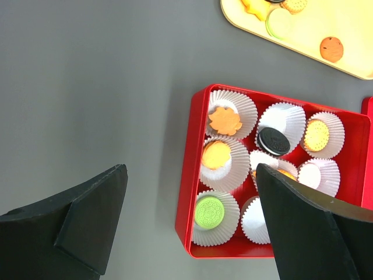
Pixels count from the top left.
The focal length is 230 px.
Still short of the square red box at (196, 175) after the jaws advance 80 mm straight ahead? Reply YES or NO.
NO.
